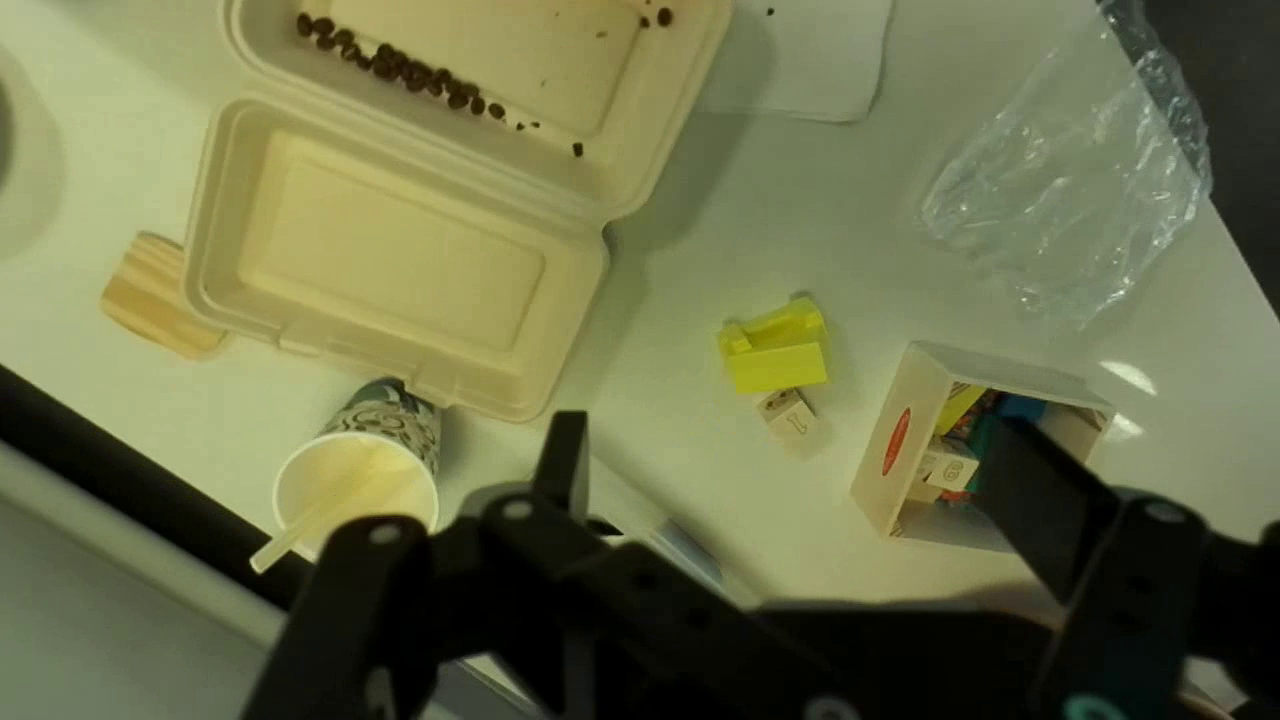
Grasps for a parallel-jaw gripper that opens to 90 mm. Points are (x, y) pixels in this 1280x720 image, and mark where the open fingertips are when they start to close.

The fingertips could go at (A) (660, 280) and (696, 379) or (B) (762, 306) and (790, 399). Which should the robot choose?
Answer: B

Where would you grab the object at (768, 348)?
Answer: [[714, 372], [836, 329]]

